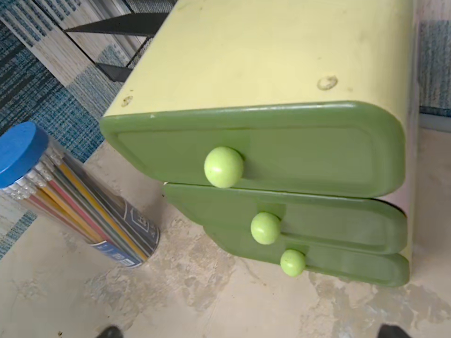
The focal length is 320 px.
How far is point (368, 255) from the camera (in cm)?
24.8
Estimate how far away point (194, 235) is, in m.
0.427
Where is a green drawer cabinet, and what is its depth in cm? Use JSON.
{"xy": [293, 48], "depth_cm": 17.1}
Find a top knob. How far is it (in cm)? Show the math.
Pixel: (222, 165)
Opposite edges: (203, 167), (243, 167)
Size in pixels = 243 - 203 = 40 px
Real size ≈ 2.3 cm
Distance from the camera = focal length · real size / size in pixels = 320 · 2.3 / 40 = 18.4 cm
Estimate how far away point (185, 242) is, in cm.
42.6
